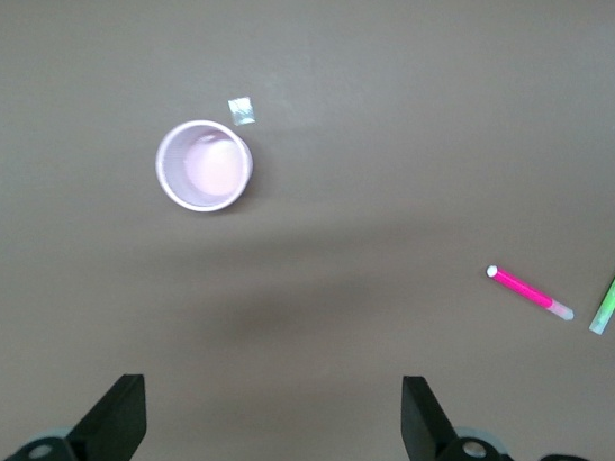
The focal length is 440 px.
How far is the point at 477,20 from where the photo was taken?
0.516 m

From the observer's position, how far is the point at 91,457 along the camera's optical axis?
0.115m

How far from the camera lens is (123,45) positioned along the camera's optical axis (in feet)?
1.639

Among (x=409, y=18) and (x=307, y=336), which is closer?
(x=409, y=18)

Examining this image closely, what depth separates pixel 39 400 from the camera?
0.566m

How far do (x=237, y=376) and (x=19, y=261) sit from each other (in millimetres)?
310

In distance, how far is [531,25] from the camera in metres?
0.520

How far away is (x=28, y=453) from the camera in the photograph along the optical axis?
0.338ft

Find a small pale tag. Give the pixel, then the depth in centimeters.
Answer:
(241, 110), 51.9 centimeters

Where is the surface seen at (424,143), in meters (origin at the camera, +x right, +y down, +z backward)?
(0.144, -0.108, -0.537)

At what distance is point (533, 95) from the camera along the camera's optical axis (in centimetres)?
53.4

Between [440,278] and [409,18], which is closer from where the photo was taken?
[409,18]

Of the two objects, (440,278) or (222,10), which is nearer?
(222,10)

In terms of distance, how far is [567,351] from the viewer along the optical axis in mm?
593

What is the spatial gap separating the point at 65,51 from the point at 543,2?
22.46 inches

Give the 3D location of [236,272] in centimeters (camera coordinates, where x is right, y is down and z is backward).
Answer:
(-9.0, 5.3, -55.2)

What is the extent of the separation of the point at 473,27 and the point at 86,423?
0.561 m

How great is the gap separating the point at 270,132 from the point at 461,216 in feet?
0.862
